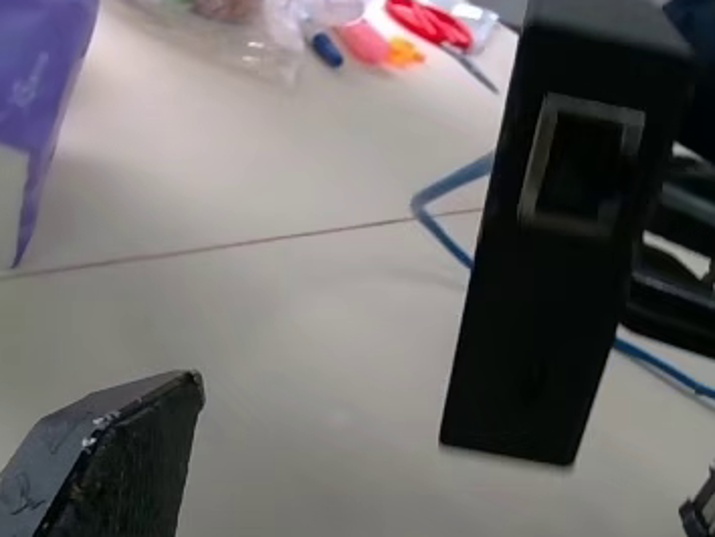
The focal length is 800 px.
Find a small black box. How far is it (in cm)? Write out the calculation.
Position in the image: (598, 91)
Edge pixels: (484, 207), (636, 242)
Span in the image = √((636 − 484)² + (242 − 207)²) = 156 px
Real span ≈ 2.2 cm
Distance from the camera = focal length × real span ÷ span in the image = 800 × 2.2 ÷ 156 = 11.3 cm
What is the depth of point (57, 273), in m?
0.250
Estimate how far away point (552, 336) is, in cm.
12.2
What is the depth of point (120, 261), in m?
0.267
